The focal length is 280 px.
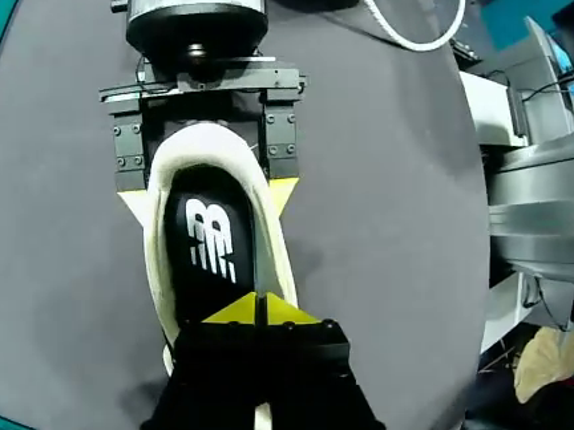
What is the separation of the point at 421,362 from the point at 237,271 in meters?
0.264

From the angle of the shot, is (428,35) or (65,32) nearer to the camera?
(65,32)

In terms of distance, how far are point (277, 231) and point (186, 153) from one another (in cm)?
6.2

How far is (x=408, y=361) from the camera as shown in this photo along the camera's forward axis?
0.276 metres

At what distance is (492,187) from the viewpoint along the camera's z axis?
1.946 ft

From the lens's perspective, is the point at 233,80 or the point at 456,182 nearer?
the point at 233,80

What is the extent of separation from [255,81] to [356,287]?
7.85 inches

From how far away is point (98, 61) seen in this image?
0.192 meters

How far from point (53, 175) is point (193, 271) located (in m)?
0.157

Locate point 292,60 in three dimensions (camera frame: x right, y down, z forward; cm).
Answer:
(0.7, -14.9, 24.3)

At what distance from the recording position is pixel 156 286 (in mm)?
142

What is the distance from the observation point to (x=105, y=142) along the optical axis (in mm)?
197

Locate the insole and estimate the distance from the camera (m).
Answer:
(207, 240), 0.183 m

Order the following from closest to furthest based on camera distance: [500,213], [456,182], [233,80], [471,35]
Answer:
1. [233,80]
2. [456,182]
3. [500,213]
4. [471,35]

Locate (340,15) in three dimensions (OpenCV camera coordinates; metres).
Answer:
(0.065, -0.227, 0.260)

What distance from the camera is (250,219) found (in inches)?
7.34

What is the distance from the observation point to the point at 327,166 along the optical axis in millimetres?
250

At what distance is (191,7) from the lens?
0.077 metres
